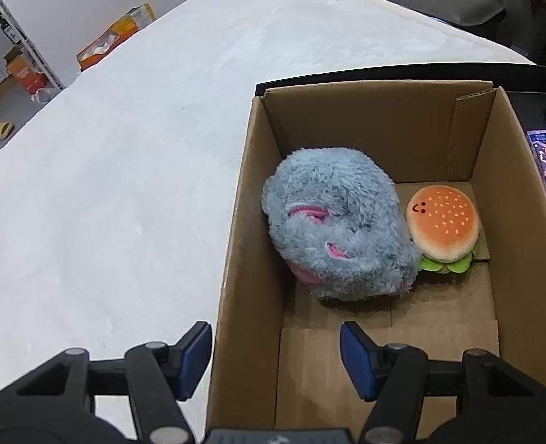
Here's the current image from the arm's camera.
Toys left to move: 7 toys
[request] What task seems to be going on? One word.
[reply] sorting
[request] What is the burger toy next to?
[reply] a fluffy grey plush
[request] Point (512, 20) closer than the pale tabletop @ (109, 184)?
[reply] Nope
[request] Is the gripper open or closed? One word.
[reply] open
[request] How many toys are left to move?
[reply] 7 toys
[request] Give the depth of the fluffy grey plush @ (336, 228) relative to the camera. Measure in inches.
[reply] 7.4 in
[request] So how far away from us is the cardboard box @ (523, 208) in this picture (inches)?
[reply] 6.3 in
